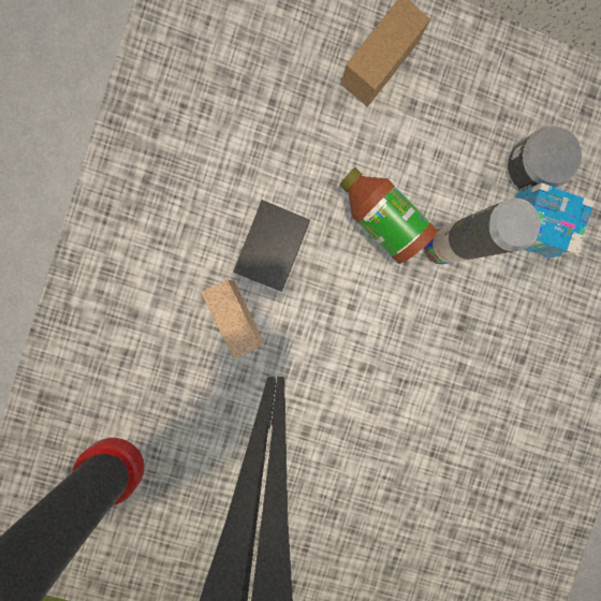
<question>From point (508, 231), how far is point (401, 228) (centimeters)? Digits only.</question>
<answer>11</answer>
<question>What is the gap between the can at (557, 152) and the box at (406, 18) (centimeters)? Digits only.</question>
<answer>21</answer>
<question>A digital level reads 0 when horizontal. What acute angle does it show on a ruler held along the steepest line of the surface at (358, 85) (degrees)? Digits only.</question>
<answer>89</answer>
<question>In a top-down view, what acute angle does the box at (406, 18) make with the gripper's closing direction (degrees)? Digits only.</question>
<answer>52</answer>
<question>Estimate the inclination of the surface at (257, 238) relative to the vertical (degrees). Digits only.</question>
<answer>90</answer>
